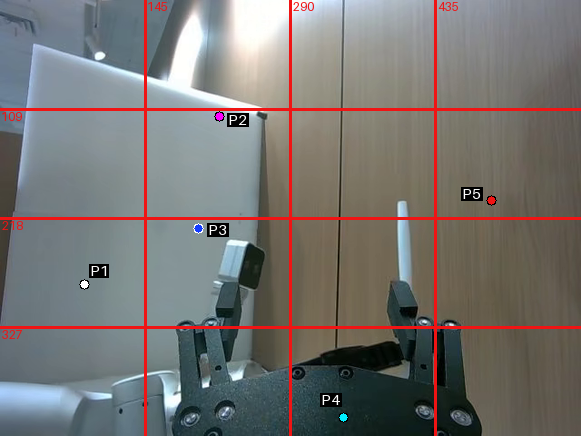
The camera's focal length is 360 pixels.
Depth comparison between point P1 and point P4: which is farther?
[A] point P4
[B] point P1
B
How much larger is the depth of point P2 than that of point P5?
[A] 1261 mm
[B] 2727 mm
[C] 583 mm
C
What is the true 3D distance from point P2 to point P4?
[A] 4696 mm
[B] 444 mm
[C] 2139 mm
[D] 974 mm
D
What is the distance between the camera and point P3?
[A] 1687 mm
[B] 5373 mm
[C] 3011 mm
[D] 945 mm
D
